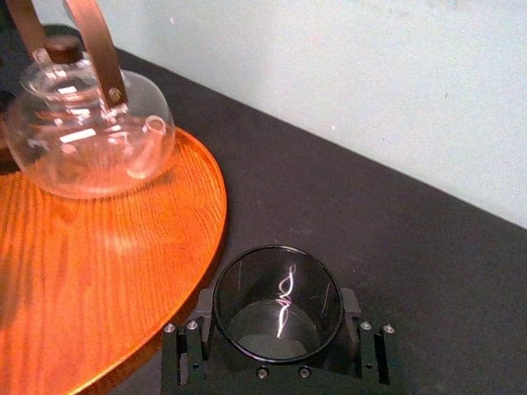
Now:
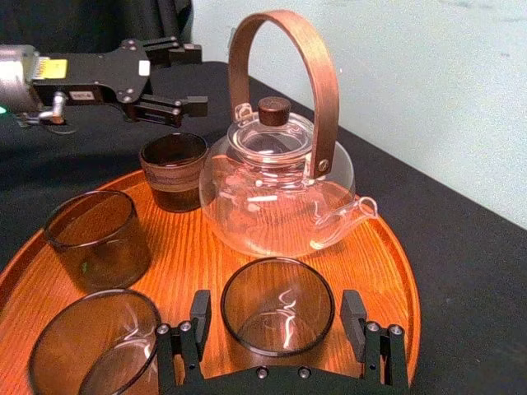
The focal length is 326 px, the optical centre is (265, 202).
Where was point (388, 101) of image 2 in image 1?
[214, 45]
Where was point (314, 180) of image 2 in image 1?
[116, 111]
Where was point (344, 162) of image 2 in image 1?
[153, 96]
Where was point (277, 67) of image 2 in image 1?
[115, 23]
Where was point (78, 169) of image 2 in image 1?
out of view
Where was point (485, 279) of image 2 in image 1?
[291, 180]
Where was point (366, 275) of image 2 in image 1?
[191, 195]
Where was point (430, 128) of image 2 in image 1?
[249, 65]
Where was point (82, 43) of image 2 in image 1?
out of view
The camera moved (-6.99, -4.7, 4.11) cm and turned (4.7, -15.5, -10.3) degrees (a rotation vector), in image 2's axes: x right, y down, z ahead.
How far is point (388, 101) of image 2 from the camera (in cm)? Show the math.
In image 1: (214, 45)
Lens distortion: small
Corrected for the turn = (214, 45) rotated by (-4.7, 15.5, 10.3) degrees = (328, 77)
Disparity in x = 328 - 388 = -60 px
Pixels from centre = 328 - 265 = 63 px
Depth = (focal length * move right - pixels from centre * move ahead) / disparity = (326 * (-6.99) - 63 * 4.11) / (-60) = (-2278.74 - 258.93) / (-60) = -2537.67 / (-60) = 42.3 cm
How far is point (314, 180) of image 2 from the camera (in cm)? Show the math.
In image 1: (116, 111)
Lens distortion: small
Corrected for the turn = (116, 111) rotated by (-4.7, 15.5, 10.3) degrees = (229, 130)
Disparity in x = 229 - 314 = -85 px
Pixels from centre = 229 - 265 = -36 px
Depth = (focal length * move right - pixels from centre * move ahead) / disparity = (326 * (-6.99) - (-36) * 4.11) / (-85) = (-2278.74 - (-147.96)) / (-85) = -2130.78 / (-85) = 25.1 cm
